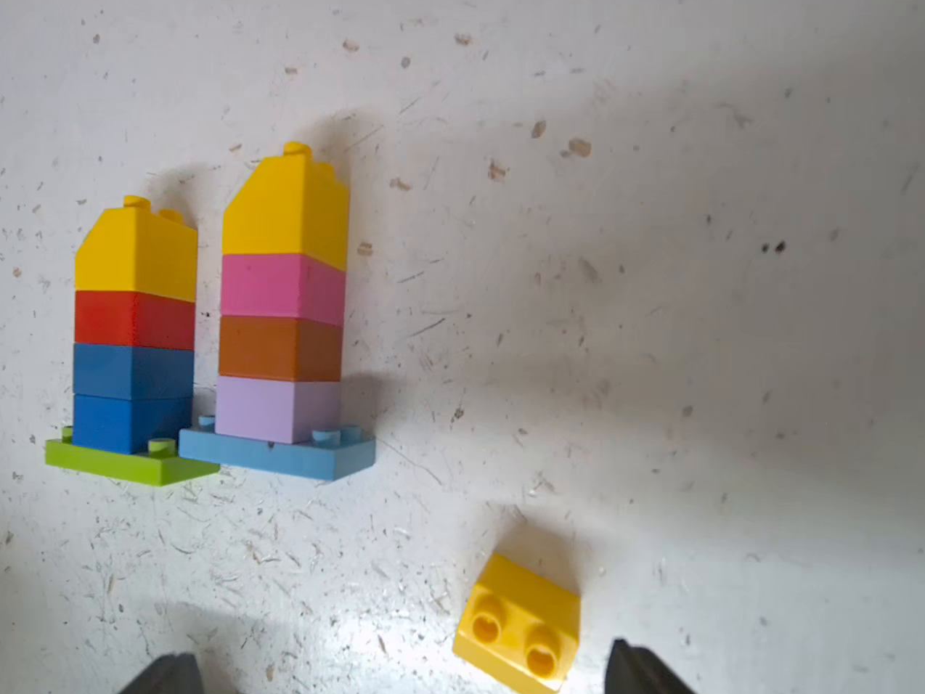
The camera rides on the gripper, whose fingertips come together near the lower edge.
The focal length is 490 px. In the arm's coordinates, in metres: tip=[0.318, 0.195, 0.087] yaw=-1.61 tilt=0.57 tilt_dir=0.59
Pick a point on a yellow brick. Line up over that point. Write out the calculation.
Yellow brick: at (521, 621)
Where the gripper would land: (477, 561)
Gap right in the image ≈ 0.017 m
Gap up in the image ≈ -0.008 m
Image right, in the arm's axes = (cos(yaw), sin(yaw)) = (cos(-1.61), sin(-1.61)) = (-0.039, -0.999)
Image up, in the arm's axes = (-sin(yaw), cos(yaw)) = (0.999, -0.039)
Move = gap right × image right + gap up × image up = 0.017 × (-0.039, -0.999) + (-0.008) × (0.999, -0.039) = (-0.009, -0.017) m
Goal = tip + move = (0.318, 0.195) + (-0.009, -0.017) = (0.309, 0.178) m
Distance to move = √((-0.009)² + (-0.017)²) = 0.019 m
Lined up before the move (within 0.02 m)? 0.019 < 0.02, so yes
